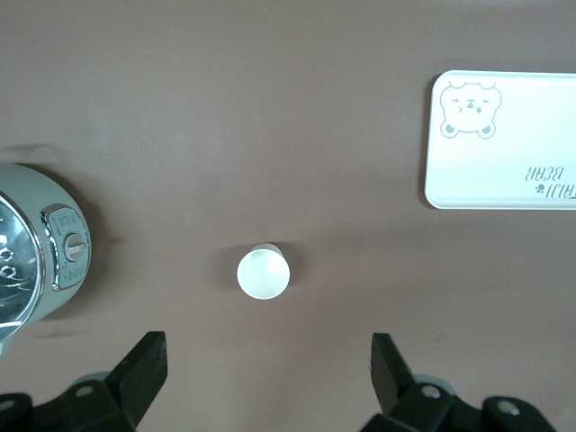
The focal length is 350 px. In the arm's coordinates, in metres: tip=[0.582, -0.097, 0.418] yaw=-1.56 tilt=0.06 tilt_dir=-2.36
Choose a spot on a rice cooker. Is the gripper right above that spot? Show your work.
Rice cooker: at (45, 234)
Going straight down, the gripper lands at: (273, 223)
Gap right in the image: about -0.297 m
Gap up in the image: about 0.012 m, after correcting for the viewing angle (in raw pixels, the point is below the landing spot)
Image right, in the arm's axes = (cos(yaw), sin(yaw)) = (cos(-1.56), sin(-1.56)) = (0.011, -1.000)
Image up, in the arm's axes = (-sin(yaw), cos(yaw)) = (1.000, 0.011)
Move = gap right * image right + gap up * image up = -0.297 * (0.011, -1.000) + 0.012 * (1.000, 0.011) = (0.009, 0.297) m
New position = tip + move = (0.582, -0.097) + (0.009, 0.297) = (0.591, 0.200) m
Length of the move = sqrt(0.009^2 + 0.297^2) = 0.297 m
Lined up (within 0.02 m)? 0.297 >= 0.02, so no
